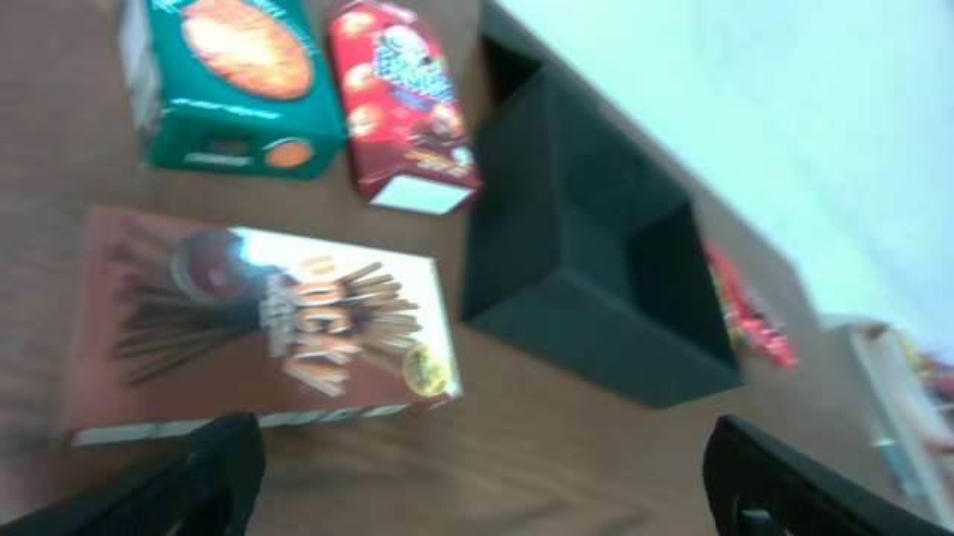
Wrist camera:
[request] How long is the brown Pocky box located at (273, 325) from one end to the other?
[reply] 14.8 cm
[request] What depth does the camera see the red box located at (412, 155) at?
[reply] 26.7 cm
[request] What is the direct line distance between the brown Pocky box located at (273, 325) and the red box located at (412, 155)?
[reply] 12.2 cm
